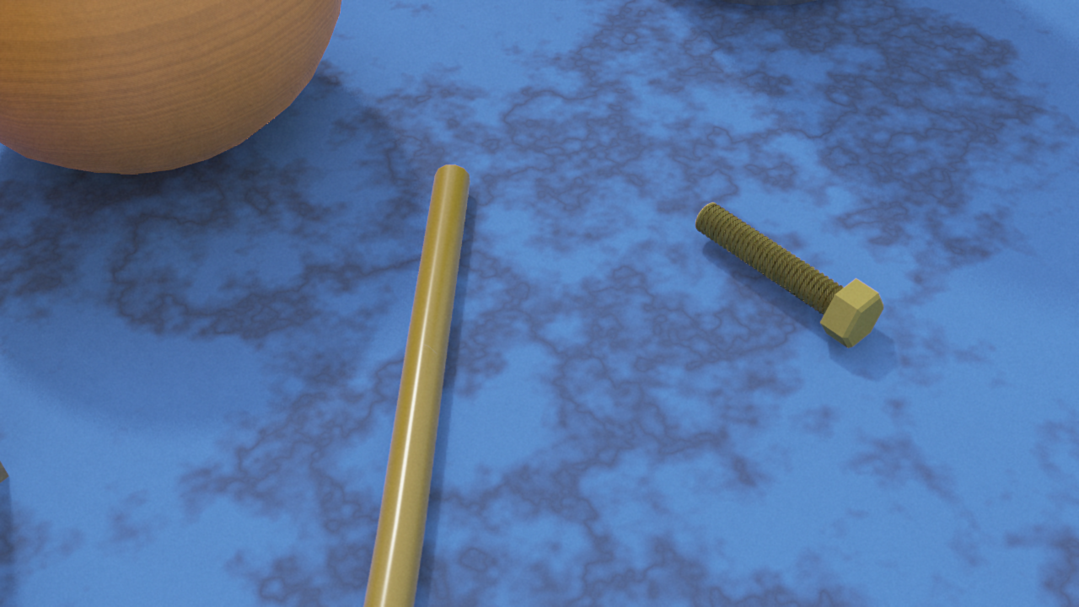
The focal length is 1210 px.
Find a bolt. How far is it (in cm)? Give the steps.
Pixel: (797, 276)
Endpoints: (701, 209), (872, 327)
Span in the image = √((872 - 701)² + (327 - 209)²) = 208 px
Real span ≈ 3.6 cm
Distance from the camera = focal length × real span / span in the image = 1210 × 3.6 / 208 = 20.9 cm
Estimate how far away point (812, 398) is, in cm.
19.1
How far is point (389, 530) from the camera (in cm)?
16.9
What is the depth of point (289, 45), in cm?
20.7
